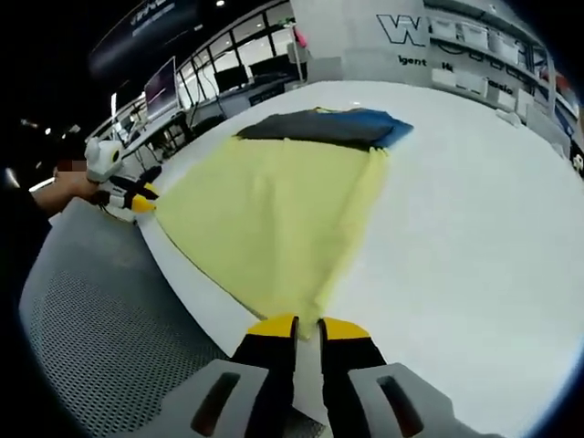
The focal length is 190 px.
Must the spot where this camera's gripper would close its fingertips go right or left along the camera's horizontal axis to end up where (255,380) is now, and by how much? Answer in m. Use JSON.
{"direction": "left", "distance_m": 0.027}

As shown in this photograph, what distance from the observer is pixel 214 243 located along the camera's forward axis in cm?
19.0

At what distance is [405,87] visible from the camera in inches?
24.89

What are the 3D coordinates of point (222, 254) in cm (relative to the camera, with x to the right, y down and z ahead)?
(-7.9, 2.6, 17.7)

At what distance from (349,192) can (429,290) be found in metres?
0.125

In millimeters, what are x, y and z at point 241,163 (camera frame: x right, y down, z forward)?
(-102, -107, 298)

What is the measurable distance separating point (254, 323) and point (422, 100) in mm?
722

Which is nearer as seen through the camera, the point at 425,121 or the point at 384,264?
the point at 384,264

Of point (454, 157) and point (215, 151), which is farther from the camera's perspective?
point (215, 151)

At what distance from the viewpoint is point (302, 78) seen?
202.6 centimetres

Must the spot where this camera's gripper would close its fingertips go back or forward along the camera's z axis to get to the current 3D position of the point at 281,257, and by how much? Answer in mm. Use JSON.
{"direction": "forward", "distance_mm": 31}

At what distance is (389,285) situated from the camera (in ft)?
0.411

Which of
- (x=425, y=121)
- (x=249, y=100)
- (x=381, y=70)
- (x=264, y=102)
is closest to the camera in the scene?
(x=425, y=121)

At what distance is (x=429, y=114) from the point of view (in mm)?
342

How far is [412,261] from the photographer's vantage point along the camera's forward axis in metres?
0.132

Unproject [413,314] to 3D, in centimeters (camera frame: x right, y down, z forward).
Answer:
(7.6, 5.9, 10.6)

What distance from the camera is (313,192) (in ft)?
0.680

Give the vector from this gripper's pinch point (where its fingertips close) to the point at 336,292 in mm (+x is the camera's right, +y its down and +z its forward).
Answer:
(13, -9, 4)

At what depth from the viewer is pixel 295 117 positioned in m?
0.402

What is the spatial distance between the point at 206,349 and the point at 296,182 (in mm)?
197

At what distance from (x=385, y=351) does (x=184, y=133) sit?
102.3 centimetres

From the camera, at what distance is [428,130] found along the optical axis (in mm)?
276

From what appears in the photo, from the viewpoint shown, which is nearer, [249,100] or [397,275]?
[397,275]

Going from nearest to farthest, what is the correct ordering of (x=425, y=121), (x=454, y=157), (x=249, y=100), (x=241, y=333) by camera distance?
(x=241, y=333) → (x=454, y=157) → (x=425, y=121) → (x=249, y=100)

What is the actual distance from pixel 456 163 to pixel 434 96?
623 mm

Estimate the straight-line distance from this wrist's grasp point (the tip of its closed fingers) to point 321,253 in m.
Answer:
0.044

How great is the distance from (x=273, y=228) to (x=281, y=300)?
73 mm
